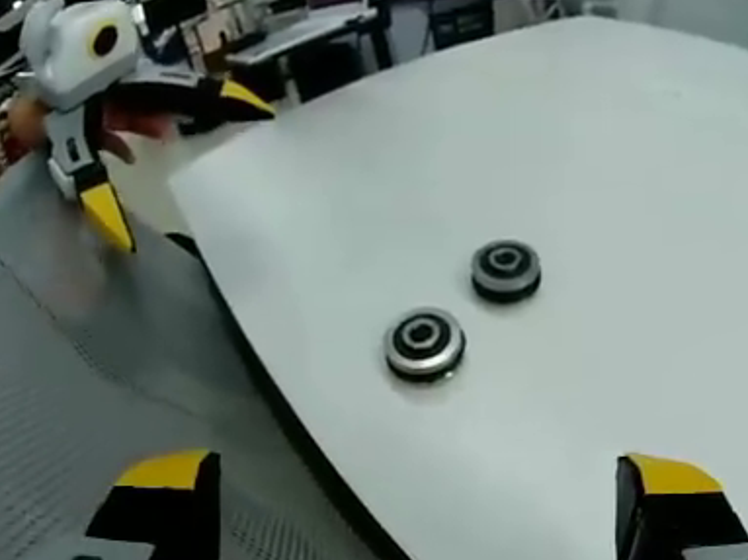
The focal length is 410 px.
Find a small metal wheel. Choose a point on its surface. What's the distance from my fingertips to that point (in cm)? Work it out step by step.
Where the fingertips would meet: pixel (431, 446), depth ≈ 12.5 cm
Small metal wheel: pixel (424, 344), depth ≈ 20.9 cm
Forward = object depth − fingertip depth = 20.9 − 12.5 = 8.4 cm
Right of the fingertips ≈ -0.1 cm
Down from the fingertips ≈ -1.8 cm
Straight-line distance = √(forward² + right² + down²) = √(8.4² + (-0.1)² + (-1.8)²) = 8.6 cm
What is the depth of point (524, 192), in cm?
33.0
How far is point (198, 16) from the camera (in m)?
2.73
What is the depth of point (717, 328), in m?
0.19
